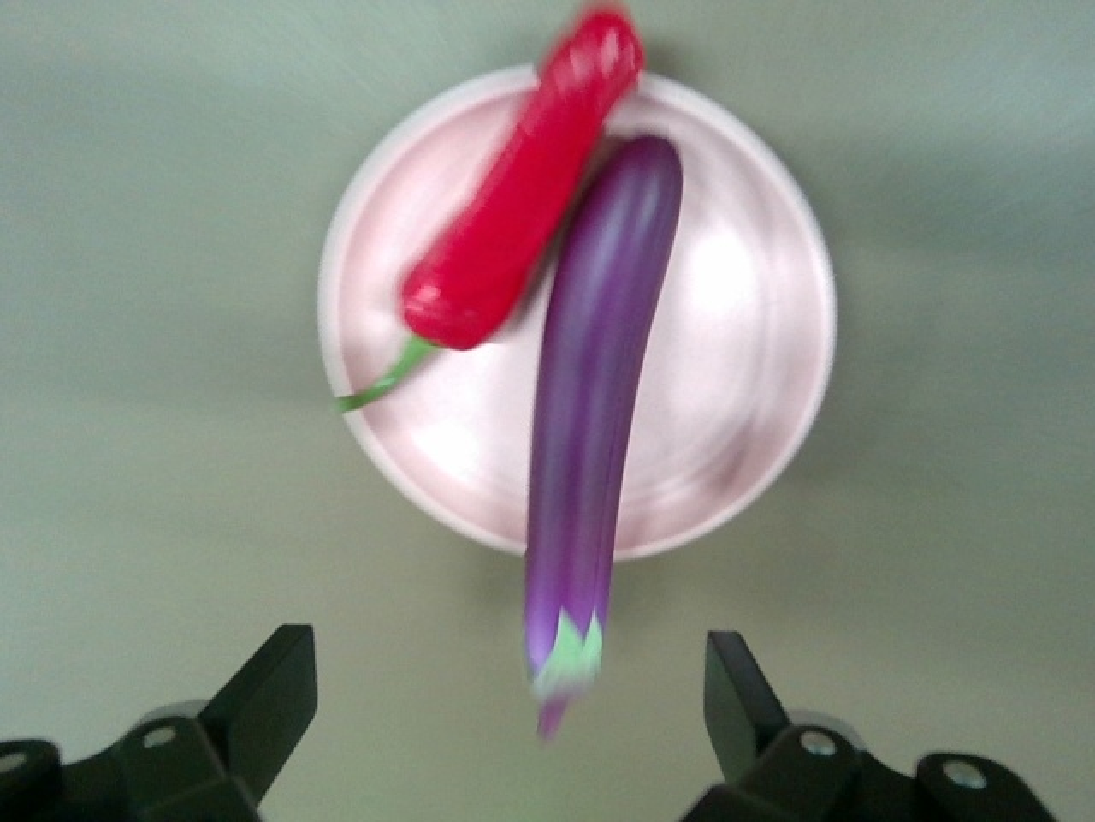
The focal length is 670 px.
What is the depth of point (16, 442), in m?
0.340
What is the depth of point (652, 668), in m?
0.356
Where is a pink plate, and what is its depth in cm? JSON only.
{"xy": [753, 427], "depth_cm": 27.7}
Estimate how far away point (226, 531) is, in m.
0.349
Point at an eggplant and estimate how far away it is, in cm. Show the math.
Pixel: (591, 413)
Endpoints: (536, 697), (635, 139)
Size in pixels = sqrt((635 - 536)**2 + (697 - 139)**2) = 567 px
Actual size ~ 22.1 cm
Depth = focal length * actual size / size in pixels = 670 * 22.1 / 567 = 26.1 cm
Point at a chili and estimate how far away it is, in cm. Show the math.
Pixel: (515, 208)
Endpoints: (471, 200), (544, 247)
Size in pixels = sqrt((544 - 471)**2 + (247 - 200)**2) = 87 px
Actual size ~ 3.0 cm
Depth = focal length * actual size / size in pixels = 670 * 3.0 / 87 = 23.1 cm
